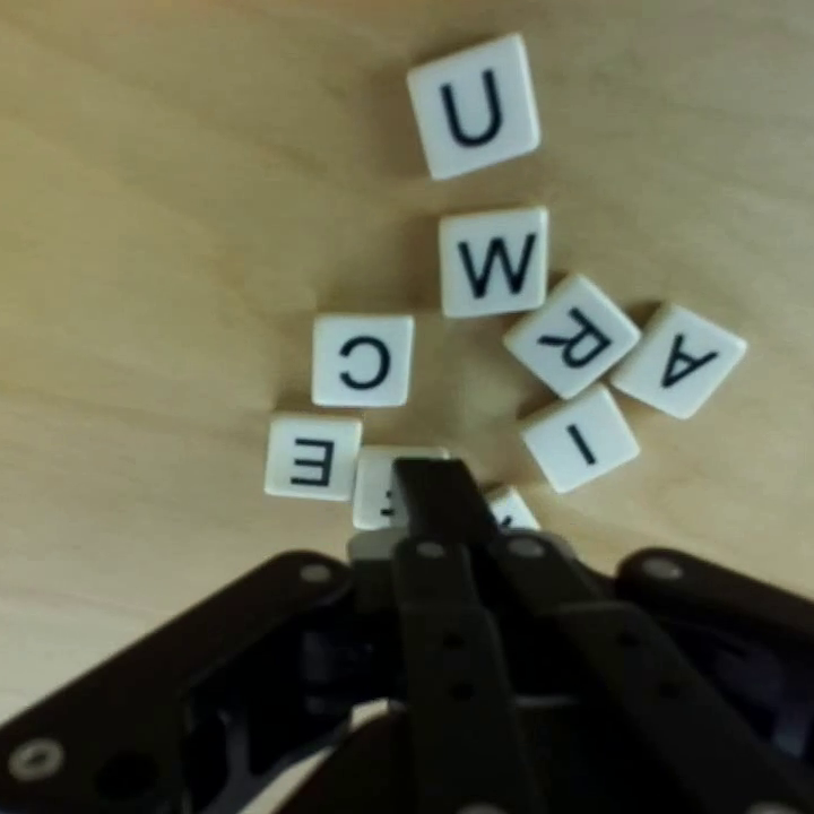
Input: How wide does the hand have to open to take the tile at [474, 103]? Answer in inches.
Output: I'd say 0.8 in.
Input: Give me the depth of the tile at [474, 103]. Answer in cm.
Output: Looks like 13.5 cm.
